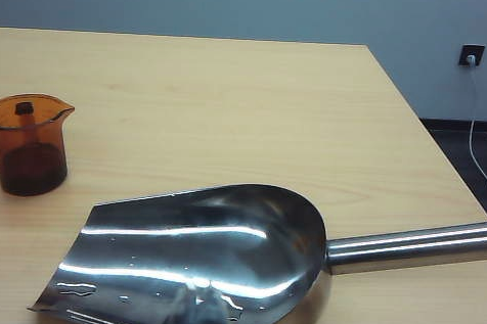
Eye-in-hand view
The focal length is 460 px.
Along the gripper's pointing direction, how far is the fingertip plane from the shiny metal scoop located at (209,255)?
About 6 inches
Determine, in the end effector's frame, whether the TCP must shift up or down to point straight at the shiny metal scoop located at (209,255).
Down
